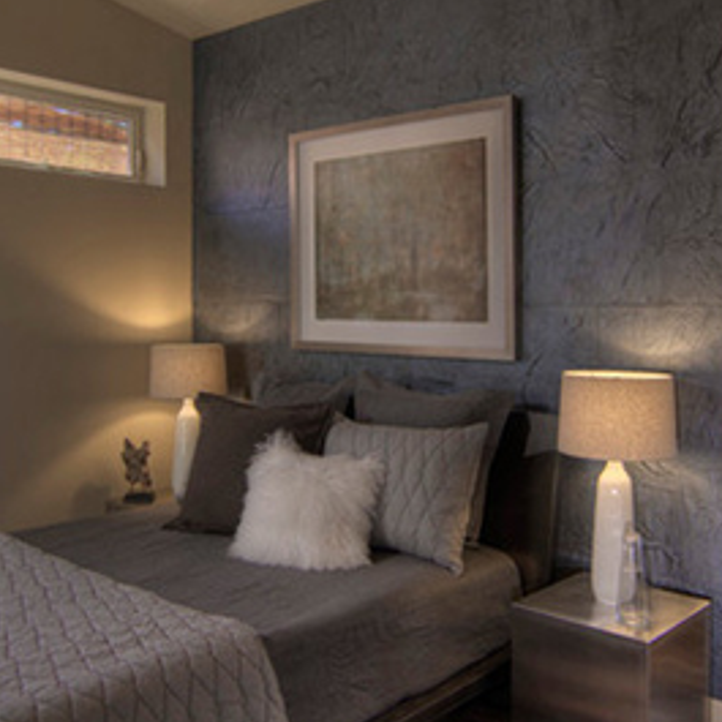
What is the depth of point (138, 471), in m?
3.982
